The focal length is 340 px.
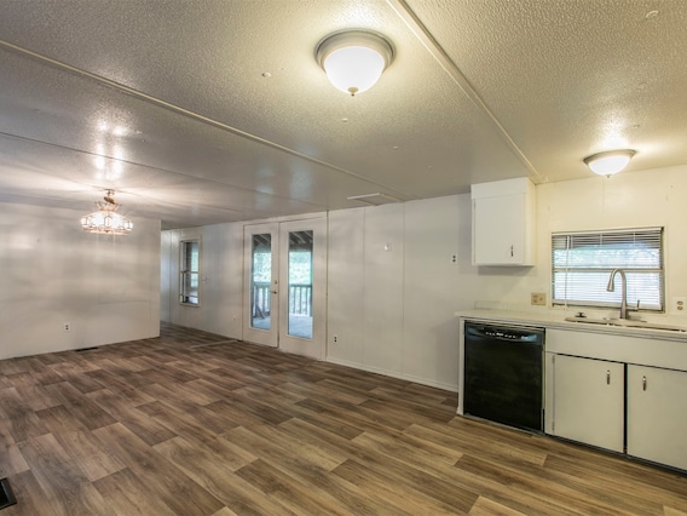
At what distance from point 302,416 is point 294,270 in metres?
2.98

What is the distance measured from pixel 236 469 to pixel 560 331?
292 cm

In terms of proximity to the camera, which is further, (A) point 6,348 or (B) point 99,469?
(A) point 6,348

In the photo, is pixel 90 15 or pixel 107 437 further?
pixel 107 437

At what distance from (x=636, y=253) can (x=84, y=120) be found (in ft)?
15.4

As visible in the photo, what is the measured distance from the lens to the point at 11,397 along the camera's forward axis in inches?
138

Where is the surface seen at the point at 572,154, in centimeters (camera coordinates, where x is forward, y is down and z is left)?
(282, -84, -185)

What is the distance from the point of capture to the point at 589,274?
11.5ft

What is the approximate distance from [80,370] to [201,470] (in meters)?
3.42

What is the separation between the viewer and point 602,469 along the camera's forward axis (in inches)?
104

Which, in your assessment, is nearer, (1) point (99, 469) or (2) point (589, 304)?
(1) point (99, 469)

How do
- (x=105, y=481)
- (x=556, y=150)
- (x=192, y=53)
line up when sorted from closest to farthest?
(x=192, y=53) < (x=105, y=481) < (x=556, y=150)

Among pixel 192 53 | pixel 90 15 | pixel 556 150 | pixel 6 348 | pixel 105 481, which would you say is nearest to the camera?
pixel 90 15

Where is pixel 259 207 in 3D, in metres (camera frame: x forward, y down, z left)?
(5.28, -0.80, 1.34)

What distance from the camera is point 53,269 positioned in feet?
18.0

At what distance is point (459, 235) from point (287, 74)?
10.4ft

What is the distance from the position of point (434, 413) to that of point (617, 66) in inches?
123

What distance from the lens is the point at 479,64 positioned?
1.61 metres

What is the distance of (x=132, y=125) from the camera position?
222 centimetres

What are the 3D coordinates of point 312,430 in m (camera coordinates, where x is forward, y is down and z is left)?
(3.05, 1.57, 0.29)

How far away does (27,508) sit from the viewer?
195 centimetres

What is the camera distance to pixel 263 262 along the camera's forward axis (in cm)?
643

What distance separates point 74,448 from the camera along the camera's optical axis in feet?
8.50
